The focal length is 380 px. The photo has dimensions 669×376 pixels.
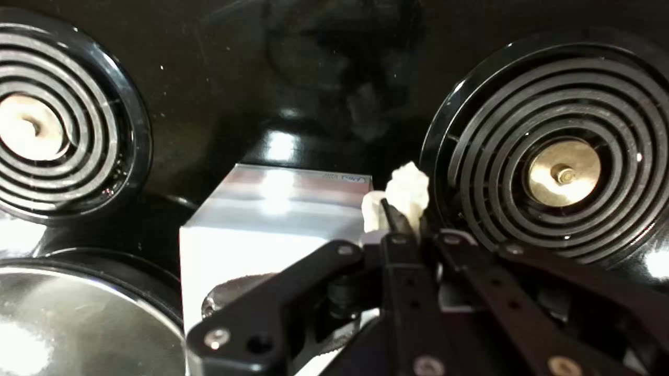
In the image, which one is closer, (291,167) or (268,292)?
(268,292)

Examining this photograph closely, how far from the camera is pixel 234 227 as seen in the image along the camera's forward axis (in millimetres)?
223

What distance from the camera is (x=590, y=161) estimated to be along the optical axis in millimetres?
331

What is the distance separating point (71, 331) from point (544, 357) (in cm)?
44.1

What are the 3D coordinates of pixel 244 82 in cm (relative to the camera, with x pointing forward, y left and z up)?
(31.6, 7.6, 8.7)

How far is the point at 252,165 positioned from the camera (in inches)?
13.50

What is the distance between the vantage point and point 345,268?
11.4cm

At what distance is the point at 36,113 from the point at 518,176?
0.410m

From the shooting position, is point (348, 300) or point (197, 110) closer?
point (348, 300)

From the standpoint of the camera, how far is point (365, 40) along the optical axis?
0.303 meters

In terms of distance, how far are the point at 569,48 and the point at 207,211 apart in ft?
0.978

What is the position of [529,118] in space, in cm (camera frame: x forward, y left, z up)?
(31.7, -15.9, 5.8)

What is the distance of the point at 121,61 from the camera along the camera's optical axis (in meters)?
0.312

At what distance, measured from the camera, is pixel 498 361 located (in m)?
0.081

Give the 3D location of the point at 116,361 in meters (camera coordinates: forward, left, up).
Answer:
(0.386, 0.221, -0.174)

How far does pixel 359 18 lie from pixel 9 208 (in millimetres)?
356

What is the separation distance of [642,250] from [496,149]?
0.184 metres

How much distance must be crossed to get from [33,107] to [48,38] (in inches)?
2.24

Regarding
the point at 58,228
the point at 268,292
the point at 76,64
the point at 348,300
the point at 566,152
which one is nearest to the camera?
the point at 268,292

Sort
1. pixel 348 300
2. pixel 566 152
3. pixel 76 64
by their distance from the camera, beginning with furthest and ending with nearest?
pixel 566 152 → pixel 76 64 → pixel 348 300

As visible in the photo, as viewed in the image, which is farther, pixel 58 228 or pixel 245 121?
pixel 58 228

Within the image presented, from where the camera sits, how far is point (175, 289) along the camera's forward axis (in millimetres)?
358

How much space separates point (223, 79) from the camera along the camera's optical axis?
0.315m
